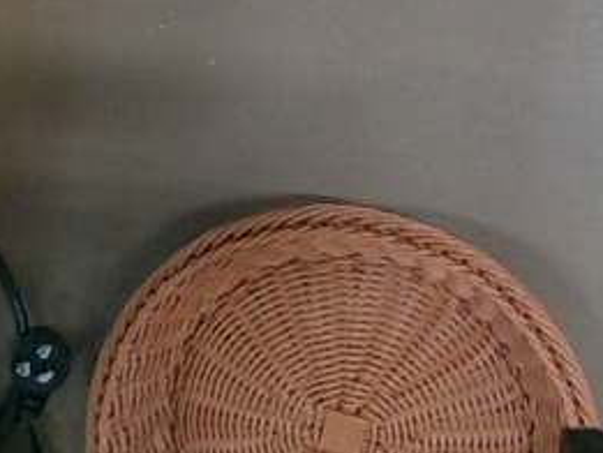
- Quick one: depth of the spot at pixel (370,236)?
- 475 millimeters
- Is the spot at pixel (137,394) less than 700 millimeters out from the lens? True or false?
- true
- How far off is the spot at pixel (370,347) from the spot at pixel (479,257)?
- 99 millimeters
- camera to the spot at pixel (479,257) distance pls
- 466 millimeters
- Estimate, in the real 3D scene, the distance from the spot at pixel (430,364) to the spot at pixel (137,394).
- 174 millimeters
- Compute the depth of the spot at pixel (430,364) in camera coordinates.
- 526 millimeters
